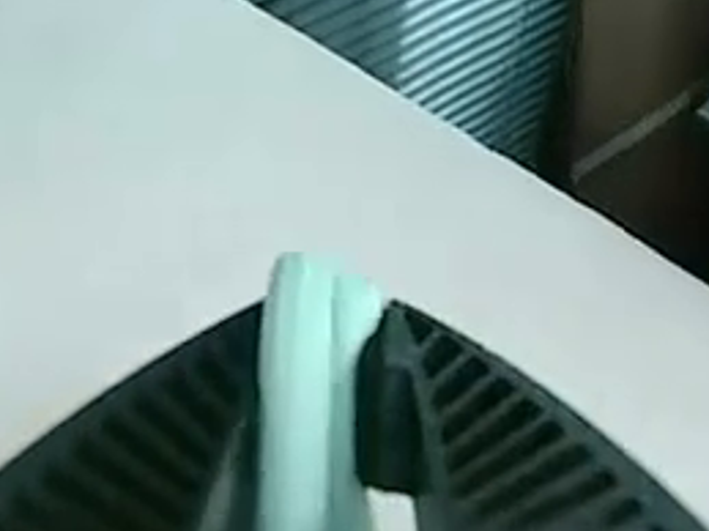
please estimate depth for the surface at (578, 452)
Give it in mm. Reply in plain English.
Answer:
The surface at (578, 452) is at a depth of 108 millimetres.
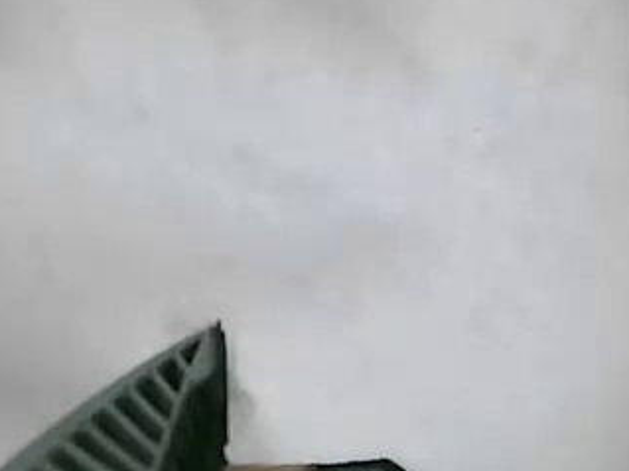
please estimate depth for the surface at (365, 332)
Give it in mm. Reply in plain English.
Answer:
The surface at (365, 332) is at a depth of 205 millimetres.
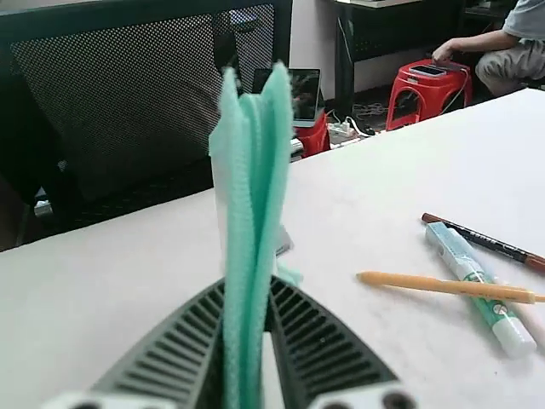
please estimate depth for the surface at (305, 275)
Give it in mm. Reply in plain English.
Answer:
The surface at (305, 275) is at a depth of 358 millimetres.
